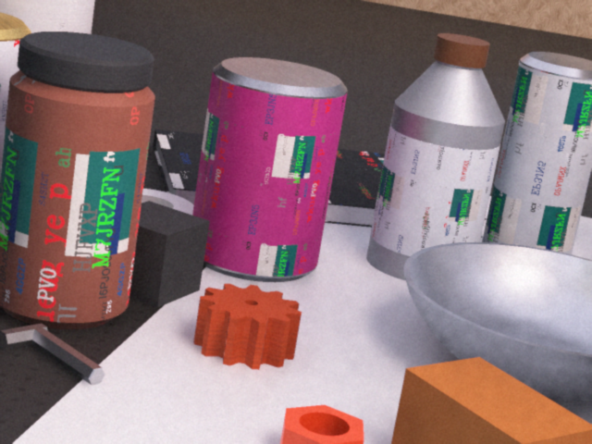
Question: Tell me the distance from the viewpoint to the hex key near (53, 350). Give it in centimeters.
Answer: Around 61.6 cm.

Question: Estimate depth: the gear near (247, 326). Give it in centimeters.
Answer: Around 64.1 cm.

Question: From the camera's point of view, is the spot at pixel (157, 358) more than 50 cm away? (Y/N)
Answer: Y.

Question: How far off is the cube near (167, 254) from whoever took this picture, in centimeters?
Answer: Around 69.0 cm.

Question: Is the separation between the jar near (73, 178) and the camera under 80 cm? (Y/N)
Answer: Y.

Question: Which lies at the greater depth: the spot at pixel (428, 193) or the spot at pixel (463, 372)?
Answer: The spot at pixel (428, 193).

